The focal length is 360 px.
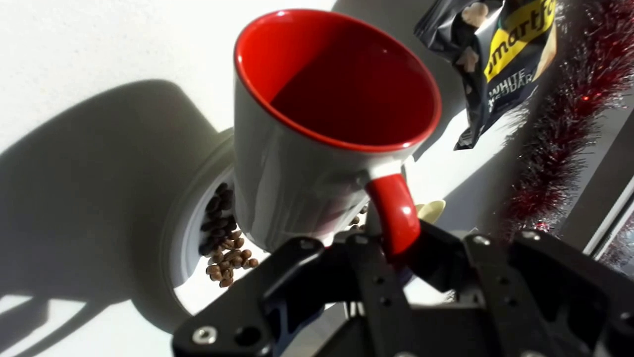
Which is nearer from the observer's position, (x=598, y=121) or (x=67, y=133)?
(x=67, y=133)

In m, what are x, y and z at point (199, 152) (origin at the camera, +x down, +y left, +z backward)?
(-0.019, 0.078, -0.236)

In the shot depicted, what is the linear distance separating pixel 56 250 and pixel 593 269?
27.2cm

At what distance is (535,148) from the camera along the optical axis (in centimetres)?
43.8

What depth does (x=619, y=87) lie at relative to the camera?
37.1cm

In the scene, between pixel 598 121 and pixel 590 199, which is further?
pixel 590 199

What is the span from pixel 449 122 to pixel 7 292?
36.9cm

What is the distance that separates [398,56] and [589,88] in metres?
0.34

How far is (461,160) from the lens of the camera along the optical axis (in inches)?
15.86

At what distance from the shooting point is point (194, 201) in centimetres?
23.7

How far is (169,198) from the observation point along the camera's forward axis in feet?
0.80

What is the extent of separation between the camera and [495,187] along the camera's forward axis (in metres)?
0.47

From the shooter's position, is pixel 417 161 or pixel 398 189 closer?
pixel 398 189

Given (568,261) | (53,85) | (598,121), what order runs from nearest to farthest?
1. (568,261)
2. (53,85)
3. (598,121)

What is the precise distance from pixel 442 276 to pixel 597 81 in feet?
1.21

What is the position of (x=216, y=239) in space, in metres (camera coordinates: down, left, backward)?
(0.043, 0.077, -0.272)

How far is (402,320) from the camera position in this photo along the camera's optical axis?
0.269 ft

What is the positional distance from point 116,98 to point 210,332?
16.3 centimetres

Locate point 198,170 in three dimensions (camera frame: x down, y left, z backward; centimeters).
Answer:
(-0.7, 7.9, -23.7)

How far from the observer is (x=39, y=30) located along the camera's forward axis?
16.9cm

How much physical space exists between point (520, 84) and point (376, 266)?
0.25 metres

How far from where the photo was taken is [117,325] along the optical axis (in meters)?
0.28

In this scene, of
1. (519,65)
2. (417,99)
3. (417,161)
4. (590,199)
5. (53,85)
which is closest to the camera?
(417,99)
